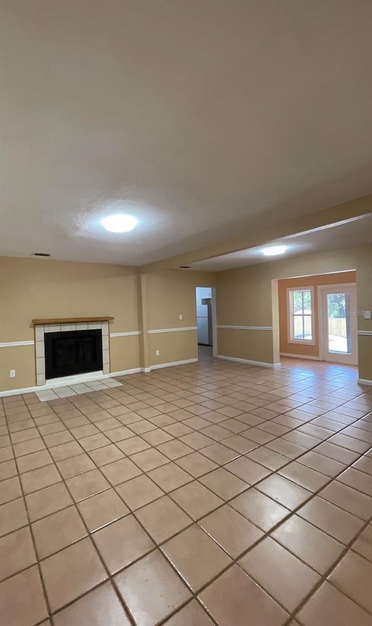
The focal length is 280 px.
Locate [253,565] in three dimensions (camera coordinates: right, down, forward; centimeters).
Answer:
(35, 133, 149)

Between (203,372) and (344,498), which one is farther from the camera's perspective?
(203,372)

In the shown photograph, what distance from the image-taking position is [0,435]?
3.13 meters

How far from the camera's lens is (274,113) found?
1376 millimetres

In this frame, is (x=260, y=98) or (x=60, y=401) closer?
(x=260, y=98)

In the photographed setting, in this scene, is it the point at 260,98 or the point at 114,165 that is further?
the point at 114,165

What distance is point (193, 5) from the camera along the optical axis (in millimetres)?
872

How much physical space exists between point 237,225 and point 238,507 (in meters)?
2.64

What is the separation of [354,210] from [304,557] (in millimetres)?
2577

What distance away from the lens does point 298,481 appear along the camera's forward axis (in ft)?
7.13

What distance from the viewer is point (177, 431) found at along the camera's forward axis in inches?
122

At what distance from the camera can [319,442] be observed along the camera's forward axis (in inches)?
108

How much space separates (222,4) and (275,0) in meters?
0.16

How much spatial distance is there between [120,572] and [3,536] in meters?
0.82

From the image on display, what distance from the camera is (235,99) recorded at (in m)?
1.28

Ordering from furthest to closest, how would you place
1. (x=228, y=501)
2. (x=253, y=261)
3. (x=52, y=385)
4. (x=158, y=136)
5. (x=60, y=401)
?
1. (x=253, y=261)
2. (x=52, y=385)
3. (x=60, y=401)
4. (x=228, y=501)
5. (x=158, y=136)

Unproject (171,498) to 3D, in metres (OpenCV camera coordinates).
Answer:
(-0.10, 1.32, 2.02)

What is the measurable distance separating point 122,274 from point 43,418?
3.19 metres

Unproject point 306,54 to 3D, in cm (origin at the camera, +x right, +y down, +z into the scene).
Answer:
(45, -97, 106)

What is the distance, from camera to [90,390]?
483 cm

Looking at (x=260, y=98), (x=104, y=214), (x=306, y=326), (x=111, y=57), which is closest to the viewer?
(x=111, y=57)

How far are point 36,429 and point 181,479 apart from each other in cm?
199

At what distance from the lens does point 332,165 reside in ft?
6.19
